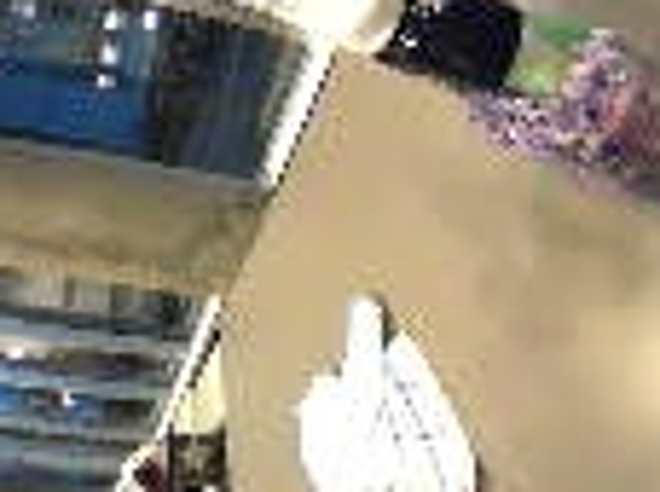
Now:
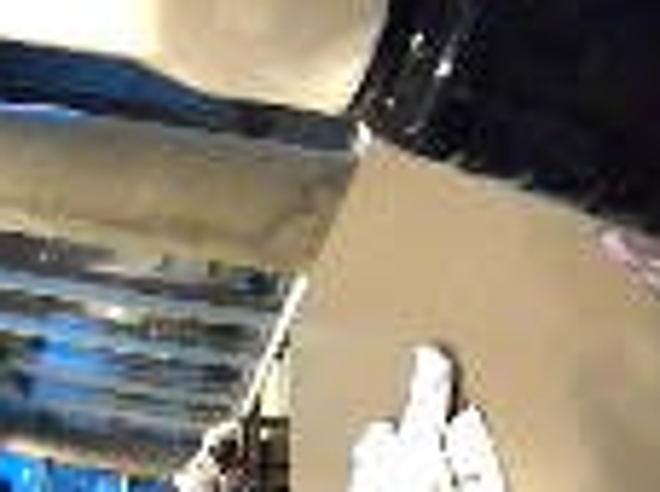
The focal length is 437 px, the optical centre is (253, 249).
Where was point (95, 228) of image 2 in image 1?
[13, 249]
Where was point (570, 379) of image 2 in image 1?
[474, 288]
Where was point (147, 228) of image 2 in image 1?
[67, 250]
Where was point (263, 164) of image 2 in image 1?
[178, 190]
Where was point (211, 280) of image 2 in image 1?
[116, 312]
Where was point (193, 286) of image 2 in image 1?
[100, 316]
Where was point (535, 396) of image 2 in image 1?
[451, 309]
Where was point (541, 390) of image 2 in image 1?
[454, 303]
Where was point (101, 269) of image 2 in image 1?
[5, 299]
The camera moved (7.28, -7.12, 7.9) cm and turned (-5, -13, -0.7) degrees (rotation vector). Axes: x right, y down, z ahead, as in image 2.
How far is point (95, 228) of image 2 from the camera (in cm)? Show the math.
Same point in image 1: (13, 249)
Lens distortion: too large to triangulate
Depth by eye ≈ 179.7 cm
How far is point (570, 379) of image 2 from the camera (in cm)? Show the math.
Same point in image 1: (474, 288)
Lens distortion: too large to triangulate
Depth by eye ≈ 22.2 cm
